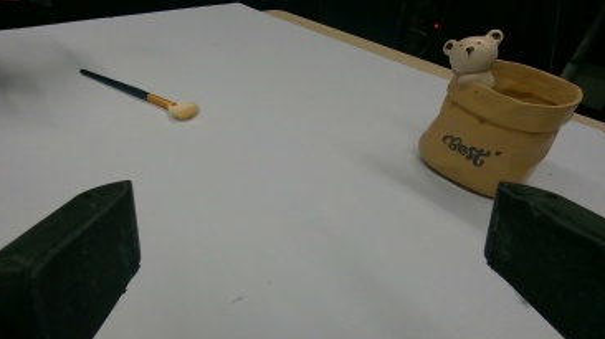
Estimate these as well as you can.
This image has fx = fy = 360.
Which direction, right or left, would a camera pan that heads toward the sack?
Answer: right
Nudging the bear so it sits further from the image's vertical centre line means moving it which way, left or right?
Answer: right
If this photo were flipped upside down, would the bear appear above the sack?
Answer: no
